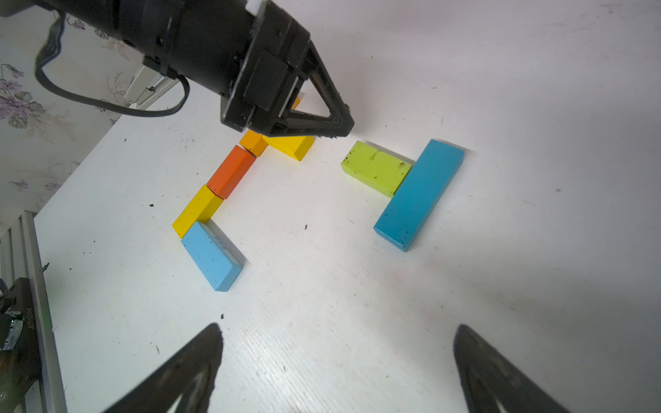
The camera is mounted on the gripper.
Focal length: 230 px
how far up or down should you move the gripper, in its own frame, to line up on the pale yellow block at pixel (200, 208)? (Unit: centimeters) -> 3.9cm down.
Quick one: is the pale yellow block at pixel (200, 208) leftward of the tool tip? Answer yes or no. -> Yes.
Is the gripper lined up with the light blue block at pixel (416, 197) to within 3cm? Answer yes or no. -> No.
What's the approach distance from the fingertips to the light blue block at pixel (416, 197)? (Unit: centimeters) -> 10.8cm.
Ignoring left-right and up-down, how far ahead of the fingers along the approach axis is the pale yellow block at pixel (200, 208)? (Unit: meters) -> About 0.181m.
